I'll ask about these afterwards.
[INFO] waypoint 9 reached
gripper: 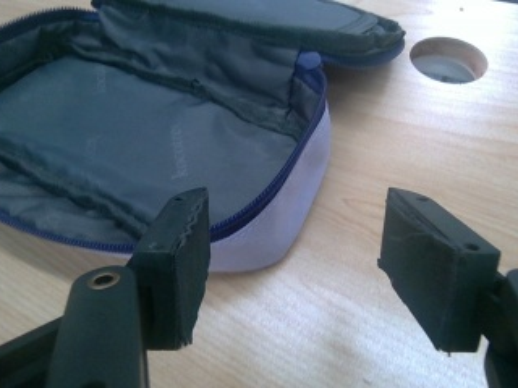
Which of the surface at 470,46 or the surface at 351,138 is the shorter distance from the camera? surface at 351,138
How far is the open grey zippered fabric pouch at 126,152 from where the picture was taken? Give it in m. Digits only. 0.198
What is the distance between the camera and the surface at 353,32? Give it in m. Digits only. 0.181
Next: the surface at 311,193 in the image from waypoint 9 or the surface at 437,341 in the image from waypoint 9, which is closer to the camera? surface at 437,341 in the image from waypoint 9
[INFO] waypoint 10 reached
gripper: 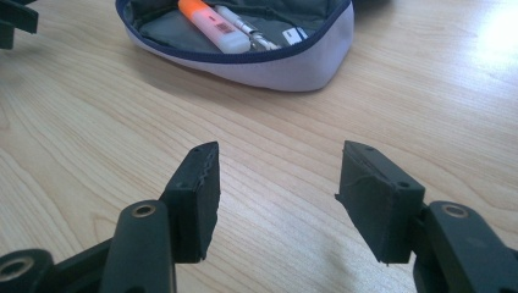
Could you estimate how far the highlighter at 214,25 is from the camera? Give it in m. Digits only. 0.243
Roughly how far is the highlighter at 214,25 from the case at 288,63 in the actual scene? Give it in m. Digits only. 0.107
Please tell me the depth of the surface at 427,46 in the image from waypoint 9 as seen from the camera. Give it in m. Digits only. 0.249
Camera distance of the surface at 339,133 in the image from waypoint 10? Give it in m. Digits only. 0.171
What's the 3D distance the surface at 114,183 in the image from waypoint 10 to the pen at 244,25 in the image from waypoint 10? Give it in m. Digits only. 0.179
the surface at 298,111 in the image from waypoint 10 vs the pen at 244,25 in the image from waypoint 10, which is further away pen at 244,25 in the image from waypoint 10
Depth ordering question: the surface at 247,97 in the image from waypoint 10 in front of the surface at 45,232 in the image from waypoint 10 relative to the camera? no
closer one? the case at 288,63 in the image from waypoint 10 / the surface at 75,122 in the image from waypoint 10 case at 288,63 in the image from waypoint 10
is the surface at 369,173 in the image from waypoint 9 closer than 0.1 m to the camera no
